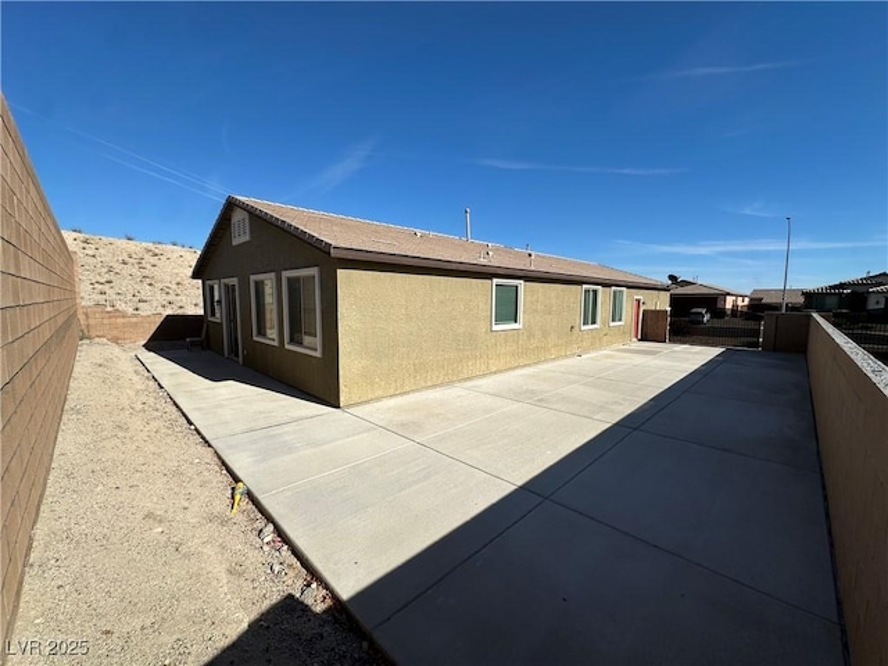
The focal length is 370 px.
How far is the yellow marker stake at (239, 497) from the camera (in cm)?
373.1
